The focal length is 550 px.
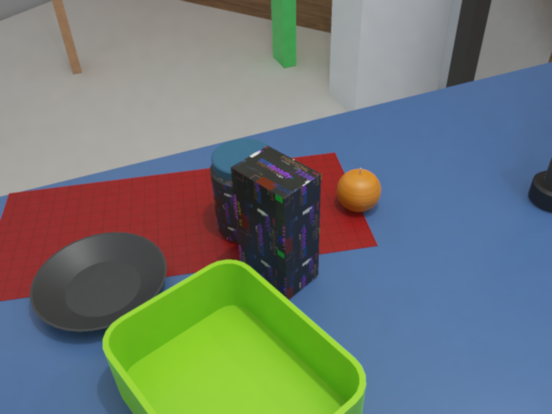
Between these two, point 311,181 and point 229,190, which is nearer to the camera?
point 311,181

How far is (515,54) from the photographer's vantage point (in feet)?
7.58

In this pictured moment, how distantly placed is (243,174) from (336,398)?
263 millimetres

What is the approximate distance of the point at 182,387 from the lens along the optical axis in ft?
1.98

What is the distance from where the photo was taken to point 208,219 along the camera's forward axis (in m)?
0.82

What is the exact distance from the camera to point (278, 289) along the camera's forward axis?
27.26 inches

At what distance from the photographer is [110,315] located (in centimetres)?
67.6

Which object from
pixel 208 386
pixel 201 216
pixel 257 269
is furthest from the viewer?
pixel 201 216

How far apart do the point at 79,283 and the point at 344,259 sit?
0.35 metres

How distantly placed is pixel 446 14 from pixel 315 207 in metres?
1.96

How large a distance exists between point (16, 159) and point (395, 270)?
199.5 cm

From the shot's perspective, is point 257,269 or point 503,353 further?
point 257,269

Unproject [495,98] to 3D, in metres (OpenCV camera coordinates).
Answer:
(0.428, -0.212, 1.073)

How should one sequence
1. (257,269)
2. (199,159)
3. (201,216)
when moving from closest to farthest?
(257,269)
(201,216)
(199,159)

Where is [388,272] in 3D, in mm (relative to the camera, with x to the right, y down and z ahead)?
(150, 86, 728)

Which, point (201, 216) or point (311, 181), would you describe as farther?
point (201, 216)

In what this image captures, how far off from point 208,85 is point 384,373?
2297 millimetres

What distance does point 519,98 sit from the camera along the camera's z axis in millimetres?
1070

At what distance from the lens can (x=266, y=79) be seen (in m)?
2.76

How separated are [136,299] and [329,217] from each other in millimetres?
301

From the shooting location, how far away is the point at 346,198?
793 mm

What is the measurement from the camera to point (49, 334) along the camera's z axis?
666 millimetres

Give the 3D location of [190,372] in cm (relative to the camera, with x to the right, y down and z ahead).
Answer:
(-9.6, 18.6, 61.6)
